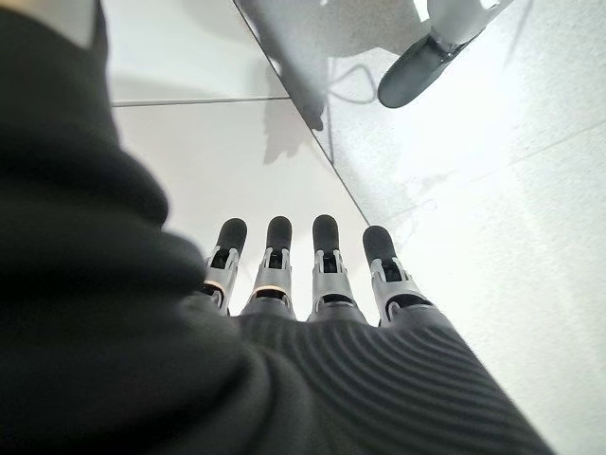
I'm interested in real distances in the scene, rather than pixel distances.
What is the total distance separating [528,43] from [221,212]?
49.5 cm

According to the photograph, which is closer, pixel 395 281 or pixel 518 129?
pixel 395 281

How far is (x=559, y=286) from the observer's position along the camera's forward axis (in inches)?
18.64

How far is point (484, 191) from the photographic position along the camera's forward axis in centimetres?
46.4

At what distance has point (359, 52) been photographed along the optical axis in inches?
17.75

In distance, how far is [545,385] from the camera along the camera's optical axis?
0.535 meters

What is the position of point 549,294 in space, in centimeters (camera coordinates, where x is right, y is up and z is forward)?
(46.9, -11.1, 48.2)

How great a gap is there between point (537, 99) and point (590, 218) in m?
0.205

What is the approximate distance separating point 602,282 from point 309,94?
0.582 m

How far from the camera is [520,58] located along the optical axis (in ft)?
1.286

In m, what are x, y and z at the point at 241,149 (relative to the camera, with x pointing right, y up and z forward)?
(-0.035, 0.075, 0.262)

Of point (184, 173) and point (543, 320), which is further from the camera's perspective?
point (543, 320)

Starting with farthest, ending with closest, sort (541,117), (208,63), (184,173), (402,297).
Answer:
(541,117) → (208,63) → (184,173) → (402,297)

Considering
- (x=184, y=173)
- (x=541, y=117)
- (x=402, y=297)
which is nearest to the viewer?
(x=402, y=297)

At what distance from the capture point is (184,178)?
0.189 meters

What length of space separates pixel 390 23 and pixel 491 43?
0.146m

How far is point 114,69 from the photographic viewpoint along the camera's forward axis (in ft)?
0.587

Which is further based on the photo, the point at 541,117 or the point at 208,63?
the point at 541,117

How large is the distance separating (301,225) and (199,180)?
0.126m

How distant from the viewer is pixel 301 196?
0.319 meters

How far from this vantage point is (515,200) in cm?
45.5

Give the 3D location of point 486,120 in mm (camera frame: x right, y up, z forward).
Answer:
(318, 168, 431)

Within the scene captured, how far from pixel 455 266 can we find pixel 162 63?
1.796ft
